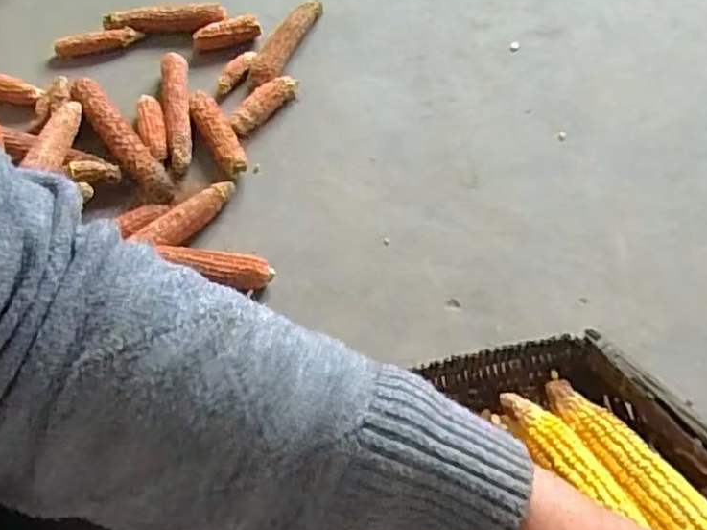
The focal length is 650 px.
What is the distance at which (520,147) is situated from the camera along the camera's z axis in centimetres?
87.8

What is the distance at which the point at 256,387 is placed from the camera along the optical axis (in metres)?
0.239

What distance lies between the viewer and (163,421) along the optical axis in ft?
0.760

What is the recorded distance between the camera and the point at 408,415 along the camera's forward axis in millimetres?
248

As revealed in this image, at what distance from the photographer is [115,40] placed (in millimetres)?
887

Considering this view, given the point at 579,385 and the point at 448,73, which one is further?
the point at 448,73

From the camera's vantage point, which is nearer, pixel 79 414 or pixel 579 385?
pixel 79 414

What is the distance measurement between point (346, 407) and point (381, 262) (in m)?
0.552

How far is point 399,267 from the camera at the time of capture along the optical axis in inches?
31.11

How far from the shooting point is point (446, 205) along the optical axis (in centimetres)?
83.3

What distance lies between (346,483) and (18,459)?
0.117m

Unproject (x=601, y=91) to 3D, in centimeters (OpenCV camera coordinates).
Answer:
(33.9, -24.4, 92.3)

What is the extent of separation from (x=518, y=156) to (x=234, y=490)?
0.715 m

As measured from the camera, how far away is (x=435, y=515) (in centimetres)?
24.7

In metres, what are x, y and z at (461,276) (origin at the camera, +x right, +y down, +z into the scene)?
(0.122, 0.008, 0.792)

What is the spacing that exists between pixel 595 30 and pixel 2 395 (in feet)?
3.197

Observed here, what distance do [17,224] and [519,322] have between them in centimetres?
63.2

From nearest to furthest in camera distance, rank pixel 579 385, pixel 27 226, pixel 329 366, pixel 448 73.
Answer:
pixel 27 226, pixel 329 366, pixel 579 385, pixel 448 73

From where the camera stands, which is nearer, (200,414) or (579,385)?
(200,414)

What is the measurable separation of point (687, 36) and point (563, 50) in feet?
0.615

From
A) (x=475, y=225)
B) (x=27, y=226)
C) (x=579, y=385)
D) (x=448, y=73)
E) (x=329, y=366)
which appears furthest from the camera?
(x=448, y=73)

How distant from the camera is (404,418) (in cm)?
24.7

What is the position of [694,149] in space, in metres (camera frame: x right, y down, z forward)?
(0.437, -0.157, 0.894)
